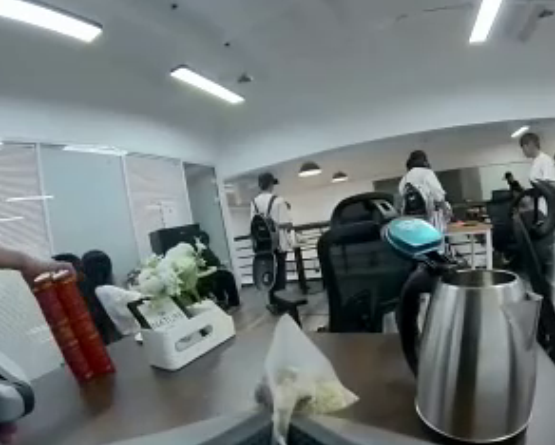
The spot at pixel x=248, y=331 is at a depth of 32 in.
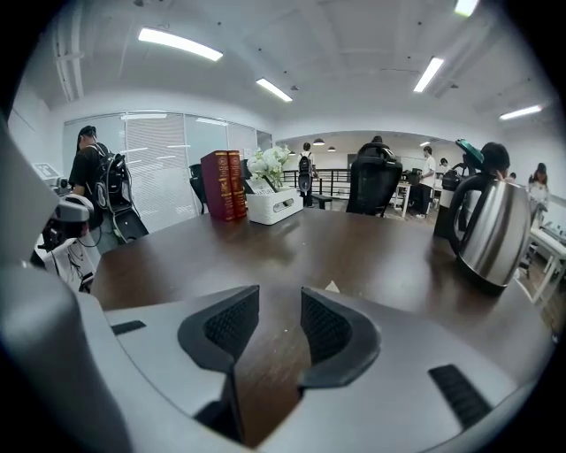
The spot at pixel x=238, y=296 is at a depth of 3 in.
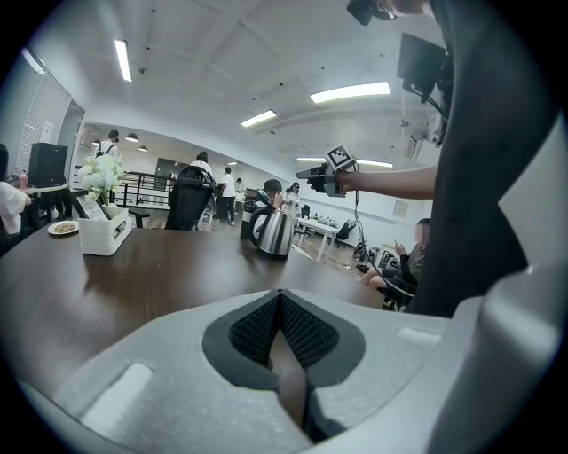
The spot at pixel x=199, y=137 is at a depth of 128 in.
